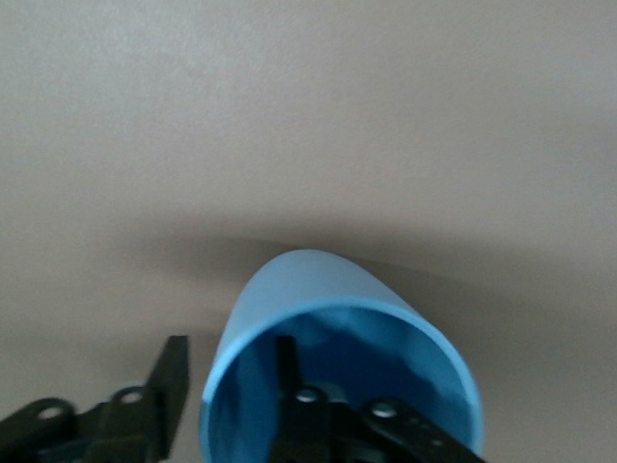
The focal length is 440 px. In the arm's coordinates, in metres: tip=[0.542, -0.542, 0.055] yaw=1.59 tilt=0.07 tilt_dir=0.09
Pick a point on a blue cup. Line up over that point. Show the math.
Blue cup: at (339, 367)
Going straight down, the gripper lands at: (230, 361)
Offset right in the picture: about 0.048 m
Offset up in the picture: about -0.023 m
Picture right, in the arm's axes = (cos(yaw), sin(yaw)) = (cos(1.59), sin(1.59)) = (-0.019, 1.000)
Picture up, in the arm's axes = (-sin(yaw), cos(yaw)) = (-1.000, -0.019)
Move = offset right * picture right + offset up * picture up = 0.048 * (-0.019, 1.000) + (-0.023) * (-1.000, -0.019) = (0.022, 0.048) m
Target = tip + move = (0.542, -0.542) + (0.022, 0.048) = (0.564, -0.494) m
Distance to move = sqrt(0.022^2 + 0.048^2) = 0.053 m
Already lined up (within 0.02 m)? 0.053 >= 0.02, so no
